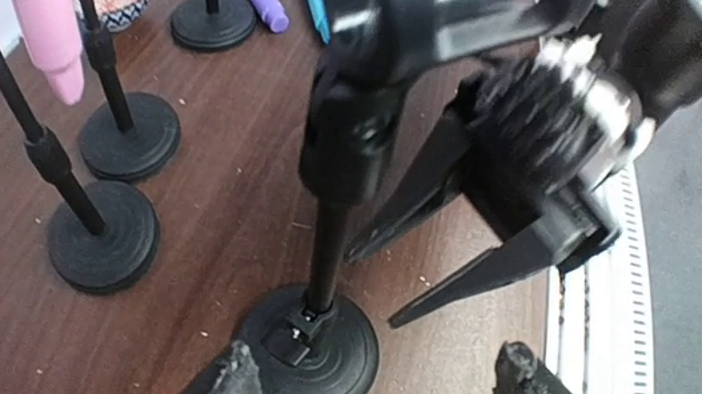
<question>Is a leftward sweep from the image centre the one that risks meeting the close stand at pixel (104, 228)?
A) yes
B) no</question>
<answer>A)</answer>
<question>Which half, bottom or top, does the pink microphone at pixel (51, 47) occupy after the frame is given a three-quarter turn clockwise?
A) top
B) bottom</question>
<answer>B)</answer>
